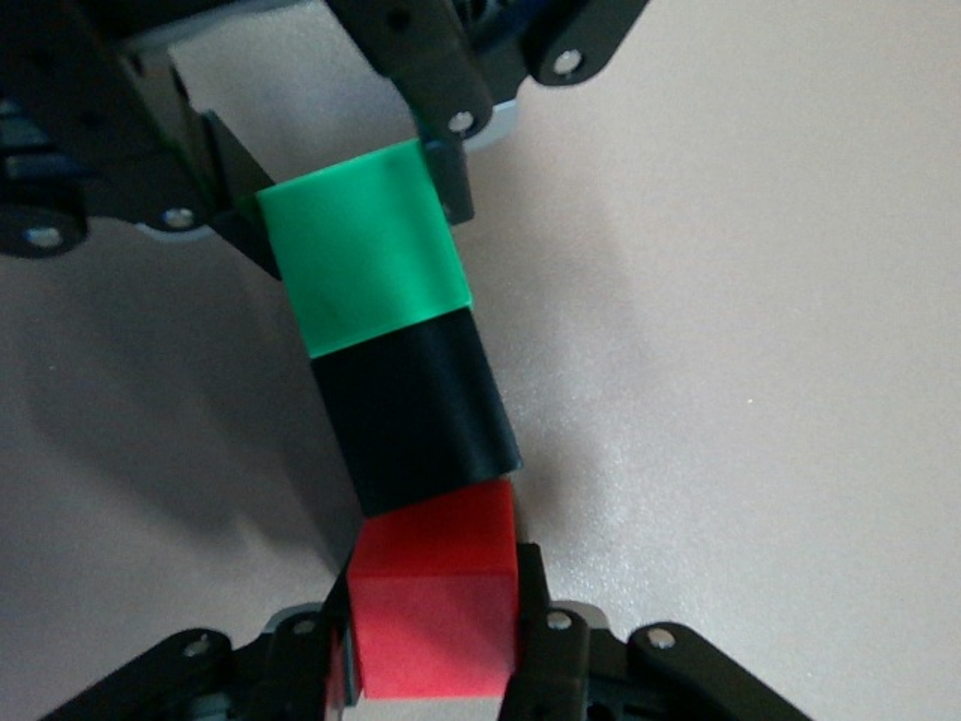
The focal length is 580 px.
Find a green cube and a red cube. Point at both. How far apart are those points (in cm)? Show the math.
Green cube: at (365, 248), depth ≈ 12.2 cm
Red cube: at (433, 610), depth ≈ 12.1 cm
Gap across the image ≈ 7.7 cm
Depth gap = 12.2 − 12.1 = 0.1 cm
Total distance = √(gap across the image² + depth gap²) = √(7.7² + 0.1²) = 7.7 cm
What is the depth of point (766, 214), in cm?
15.8
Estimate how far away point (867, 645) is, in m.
0.17
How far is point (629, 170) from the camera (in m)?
0.16
